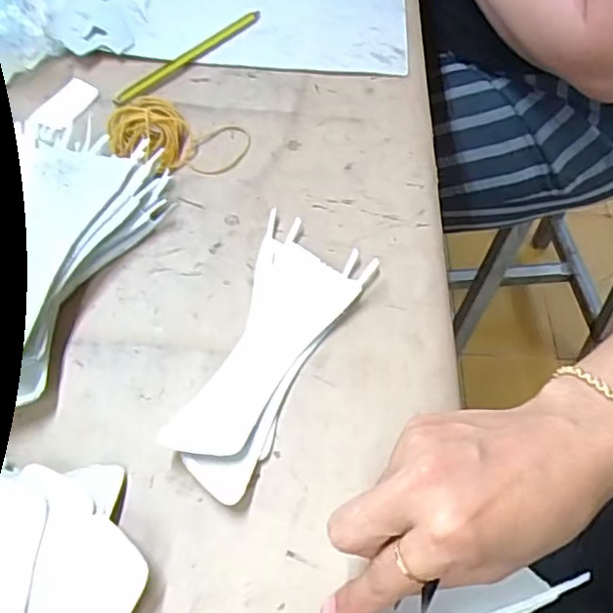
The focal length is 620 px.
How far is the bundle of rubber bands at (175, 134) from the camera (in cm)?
45.8
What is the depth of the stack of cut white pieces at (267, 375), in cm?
36.6
